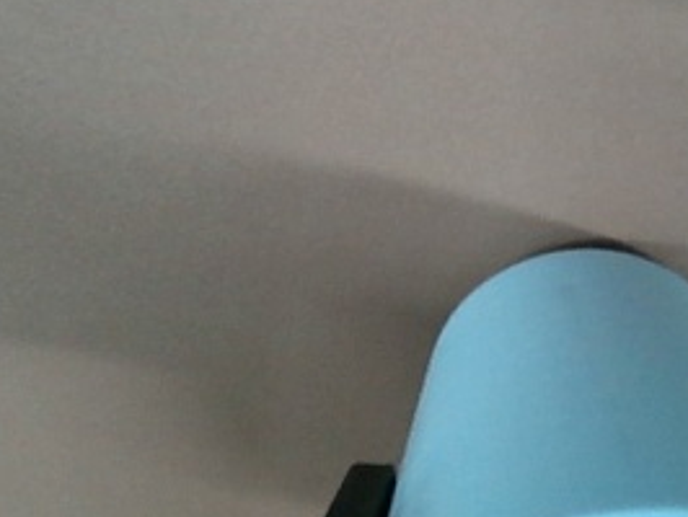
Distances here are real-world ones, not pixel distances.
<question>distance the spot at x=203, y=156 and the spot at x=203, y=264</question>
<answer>I get 1 in.</answer>
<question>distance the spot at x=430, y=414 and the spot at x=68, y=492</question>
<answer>I get 4 in.</answer>
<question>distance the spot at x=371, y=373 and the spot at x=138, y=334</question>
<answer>I get 2 in.</answer>
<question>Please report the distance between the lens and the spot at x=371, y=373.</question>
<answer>It's about 8 in away.</answer>
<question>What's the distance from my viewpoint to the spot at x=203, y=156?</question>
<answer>Around 7 in.</answer>
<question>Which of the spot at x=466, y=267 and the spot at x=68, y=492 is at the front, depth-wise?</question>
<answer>The spot at x=466, y=267 is the nearer one.</answer>
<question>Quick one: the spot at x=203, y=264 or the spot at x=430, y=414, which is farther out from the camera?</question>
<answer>The spot at x=203, y=264 is further away.</answer>
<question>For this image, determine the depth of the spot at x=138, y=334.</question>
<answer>It's 8 in away.</answer>
